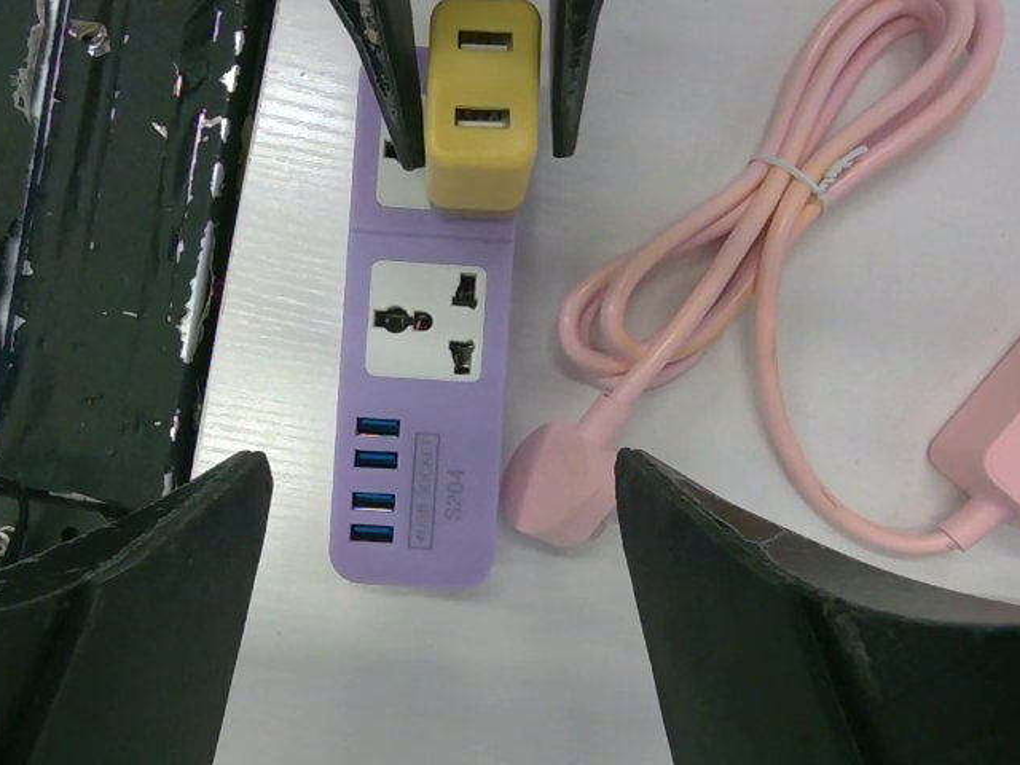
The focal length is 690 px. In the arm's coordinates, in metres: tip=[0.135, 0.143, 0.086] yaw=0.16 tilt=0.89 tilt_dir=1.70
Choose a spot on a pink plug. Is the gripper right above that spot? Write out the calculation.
Pink plug: at (560, 502)
Where the gripper would land: (434, 442)
Gap right in the picture ≈ 0.038 m
Gap up in the picture ≈ -0.018 m
Picture right, in the arm's axes = (cos(yaw), sin(yaw)) = (cos(0.16), sin(0.16)) = (0.987, 0.159)
Picture up, in the arm's axes = (-sin(yaw), cos(yaw)) = (-0.159, 0.987)
Move = gap right · picture right + gap up · picture up = 0.038 · (0.987, 0.159) + (-0.018) · (-0.159, 0.987) = (0.040, -0.012) m
Goal = tip + move = (0.135, 0.143) + (0.040, -0.012) = (0.175, 0.131) m
Length of the move = √(0.040² + (-0.012)²) = 0.042 m
Lined up (within 0.02 m)? 0.042 ≥ 0.02, so no
